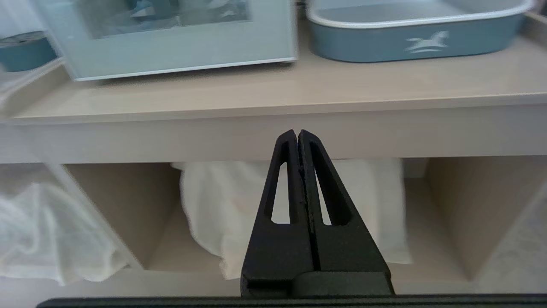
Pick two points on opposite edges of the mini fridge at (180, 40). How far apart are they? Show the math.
Real size ≈ 37.6 cm
Endpoints: (51, 40), (296, 40)
Size in pixels = 296 − 51 = 245 px
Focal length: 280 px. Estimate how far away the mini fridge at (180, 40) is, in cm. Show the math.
Distance from the camera = focal length × real size ÷ size in pixels = 280 × 37.6 ÷ 245 = 43.0 cm
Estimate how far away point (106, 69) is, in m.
0.456
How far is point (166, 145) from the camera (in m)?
0.438
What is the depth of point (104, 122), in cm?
41.0
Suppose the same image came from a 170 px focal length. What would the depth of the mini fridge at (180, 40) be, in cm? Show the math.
Distance from the camera = focal length × real size ÷ size in pixels = 170 × 37.6 ÷ 245 = 26.1 cm
